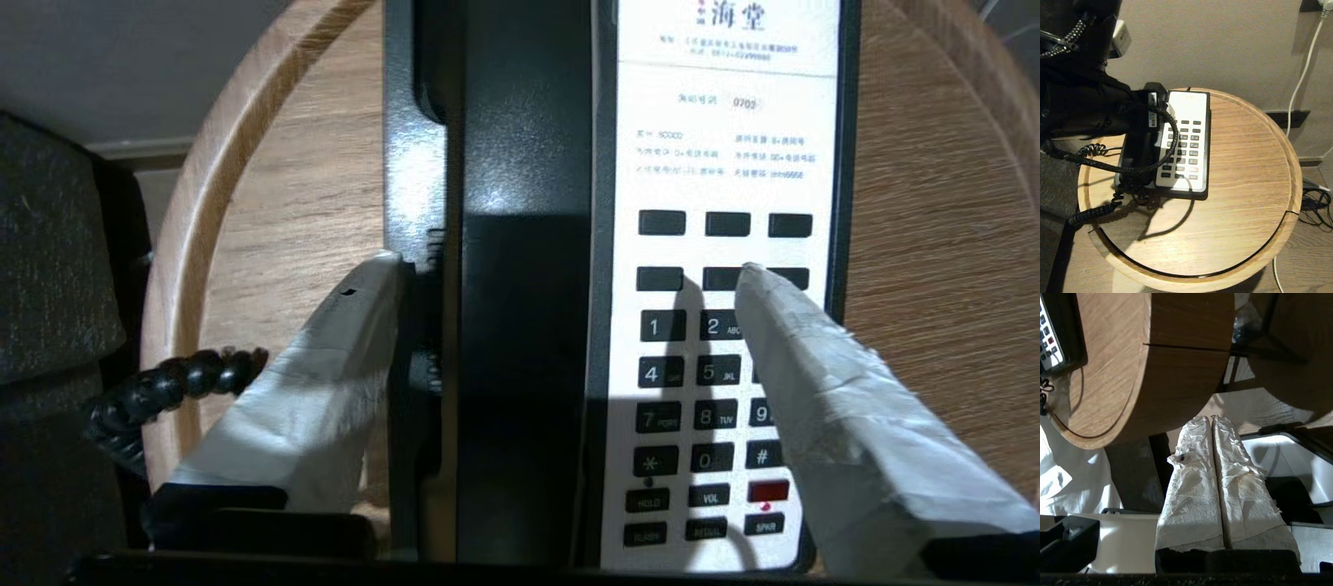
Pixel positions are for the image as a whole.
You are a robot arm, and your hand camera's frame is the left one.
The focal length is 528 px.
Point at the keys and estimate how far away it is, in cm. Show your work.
Location: (706, 374)
Edges: (698, 371), (740, 371)
Size in pixels = 740 - 698 = 42 px
True size: about 1.0 cm
Distance from the camera = focal length * true size / size in pixels = 528 * 1.0 / 42 = 12.6 cm
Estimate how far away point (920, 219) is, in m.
0.25
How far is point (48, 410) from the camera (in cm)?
52.5
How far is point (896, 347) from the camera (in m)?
0.25
